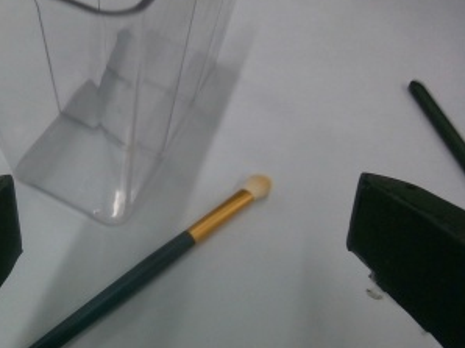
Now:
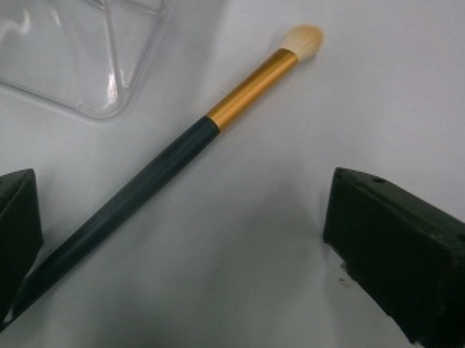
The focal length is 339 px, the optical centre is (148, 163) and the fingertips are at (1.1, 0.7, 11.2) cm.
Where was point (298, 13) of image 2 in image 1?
[256, 165]
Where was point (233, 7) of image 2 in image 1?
[211, 156]
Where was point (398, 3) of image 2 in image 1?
[325, 167]
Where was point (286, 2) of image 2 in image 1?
[248, 157]
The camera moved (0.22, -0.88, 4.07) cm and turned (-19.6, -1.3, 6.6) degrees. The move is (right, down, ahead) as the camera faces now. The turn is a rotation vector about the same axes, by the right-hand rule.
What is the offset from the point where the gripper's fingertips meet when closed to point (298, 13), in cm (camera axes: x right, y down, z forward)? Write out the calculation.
In image 1: (256, 165)
Lens distortion: small
With the camera's turn undone = (256, 165) rotated by (19.6, 1.3, -6.6) degrees = (265, 30)
Parallax in x = 265 − 298 = -33 px
Pixels from centre = 265 − 148 = 117 px
Depth = (focal length × move right − pixels from centre × move ahead) / parallax = (339 × 0.22 − 117 × 4.07) / (-33) = (74.58 − 476.19) / (-33) = -401.61 / (-33) = 12.2 cm
Right of the camera = (x − centre x) × depth / focal length = (298 − 148) × 12.2 / 339 = 5.4 cm
Down from the camera = (y − centre y) × depth / focal length = (13 − 163) × 12.2 / 339 = -5.4 cm
From the fingertips = (right, down, depth) − fingertips = (5.4, -5.4, 12.2) − (1.1, 0.7, 11.2) = (4.3, -6.1, 1.0) cm
Would closing now pinch that exact spot? no
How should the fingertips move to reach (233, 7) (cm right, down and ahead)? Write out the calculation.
In image 1: (211, 156)
Lens distortion: small, but the parallax is too slight for a reliable depth
Depth ≈ 11.8 cm
Right of the camera = (x − centre x) × depth / focal length = (233 − 148) × 11.8 / 339 = 3.0 cm
Down from the camera = (y − centre y) × depth / focal length = (7 − 163) × 11.8 / 339 = -5.4 cm
From the fingertips = (right, down, depth) − fingertips = (3.0, -5.4, 11.8) − (1.1, 0.7, 11.2) = (1.9, -6.1, 0.6) cm
Would closing now pinch that exact spot? no
